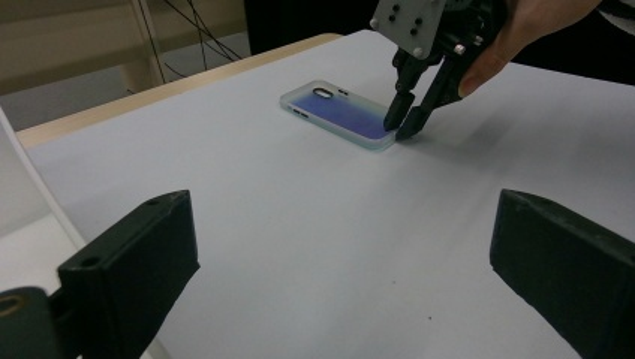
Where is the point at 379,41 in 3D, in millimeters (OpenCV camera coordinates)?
(116, -254, 594)

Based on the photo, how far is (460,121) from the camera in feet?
1.23

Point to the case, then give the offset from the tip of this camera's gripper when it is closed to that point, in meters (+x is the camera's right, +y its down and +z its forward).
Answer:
(337, 112), offset (0.015, -0.085, 0.264)

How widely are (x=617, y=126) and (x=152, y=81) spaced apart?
6.033ft

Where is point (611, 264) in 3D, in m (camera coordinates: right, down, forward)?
(0.057, 0.016, 0.063)

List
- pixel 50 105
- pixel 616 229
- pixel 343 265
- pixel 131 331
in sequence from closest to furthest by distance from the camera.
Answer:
pixel 131 331 → pixel 343 265 → pixel 616 229 → pixel 50 105

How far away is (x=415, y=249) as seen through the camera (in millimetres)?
232

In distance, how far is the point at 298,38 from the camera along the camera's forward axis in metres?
1.46

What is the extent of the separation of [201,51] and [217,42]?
16.2 centimetres

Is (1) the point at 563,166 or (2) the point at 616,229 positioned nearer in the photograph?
(2) the point at 616,229

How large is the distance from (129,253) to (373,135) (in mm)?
294

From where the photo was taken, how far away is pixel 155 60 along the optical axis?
1572 mm

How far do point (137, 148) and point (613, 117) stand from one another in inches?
21.40

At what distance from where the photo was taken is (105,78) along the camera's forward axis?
85.68 inches

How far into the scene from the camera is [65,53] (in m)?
1.32

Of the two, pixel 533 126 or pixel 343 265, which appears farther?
pixel 533 126

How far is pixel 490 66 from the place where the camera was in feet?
0.81

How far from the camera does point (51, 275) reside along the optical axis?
0.21 meters
